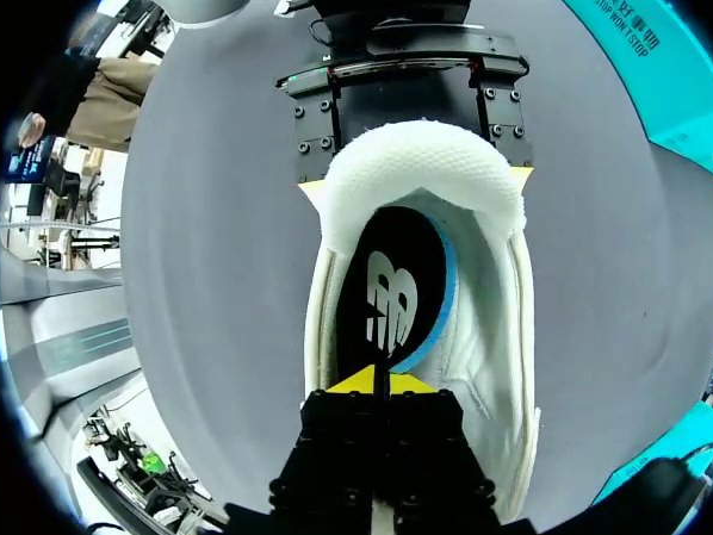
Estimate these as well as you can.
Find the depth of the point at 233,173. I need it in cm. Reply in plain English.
In camera coordinates, the point at 233,173 has a depth of 17.9 cm.
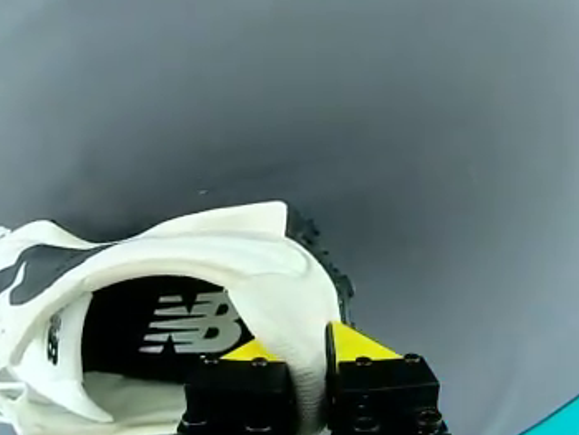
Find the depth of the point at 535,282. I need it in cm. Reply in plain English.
In camera coordinates, the point at 535,282 has a depth of 24.2 cm.
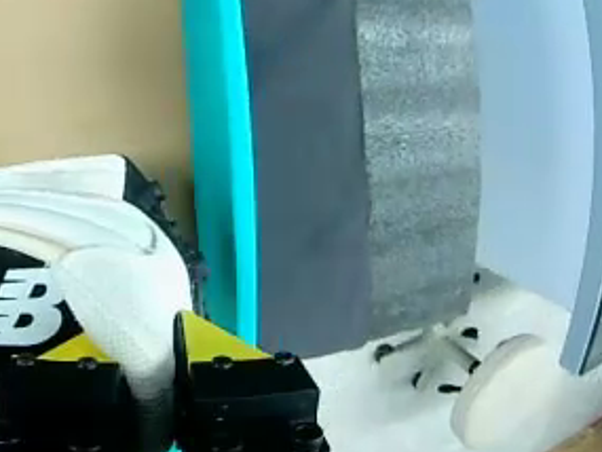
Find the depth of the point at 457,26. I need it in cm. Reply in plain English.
In camera coordinates, the point at 457,26 has a depth of 35.5 cm.
